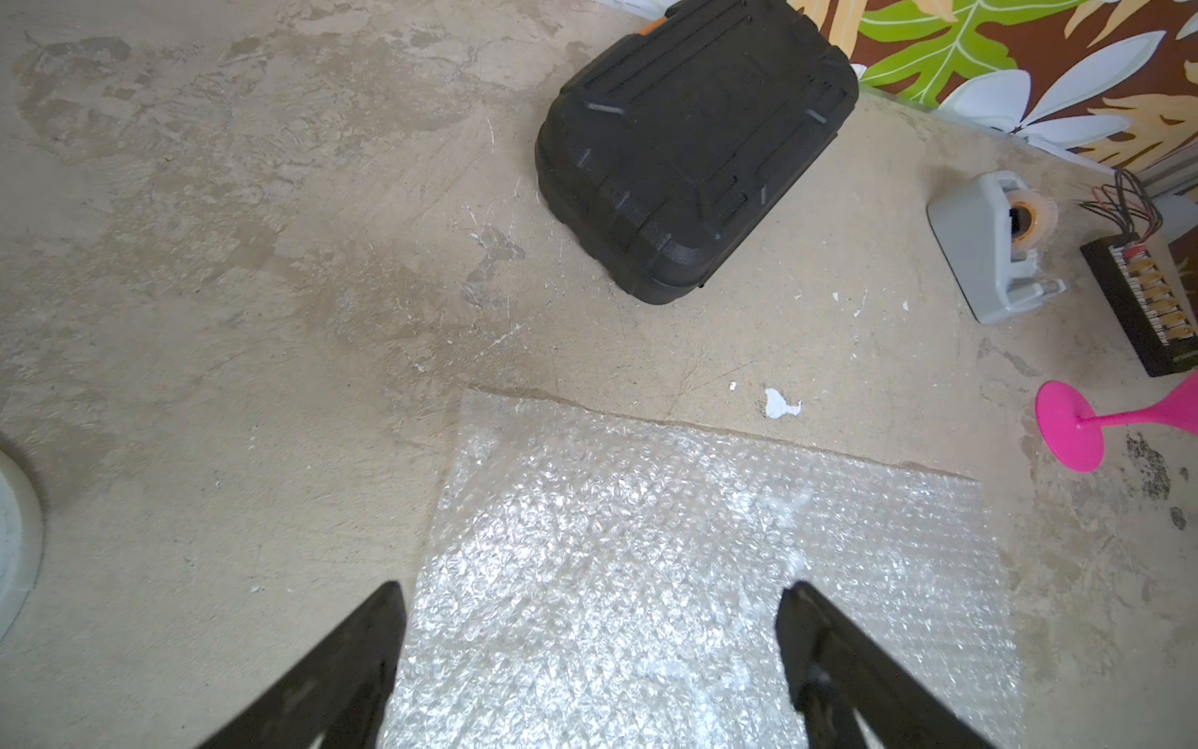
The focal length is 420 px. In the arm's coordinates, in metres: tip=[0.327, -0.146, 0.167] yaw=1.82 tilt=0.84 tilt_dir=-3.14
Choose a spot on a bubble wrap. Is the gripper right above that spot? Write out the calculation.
Bubble wrap: pixel (621, 539)
Spot straight below the gripper: (526, 560)
Error right in the image ≈ 0.056 m
Error up in the image ≈ 0.009 m
Image right, in the arm's axes = (cos(yaw), sin(yaw)) = (cos(1.82), sin(1.82)) = (-0.247, 0.969)
Image up, in the arm's axes = (-sin(yaw), cos(yaw)) = (-0.969, -0.247)
Move = error right × image right + error up × image up = 0.056 × (-0.247, 0.969) + 0.009 × (-0.969, -0.247) = (-0.023, 0.052) m
Goal = tip + move = (0.327, -0.146) + (-0.023, 0.052) = (0.304, -0.094) m
Length of the move = √((-0.023)² + 0.052²) = 0.057 m
Lined up (within 0.02 m)? 0.057 ≥ 0.02, so no
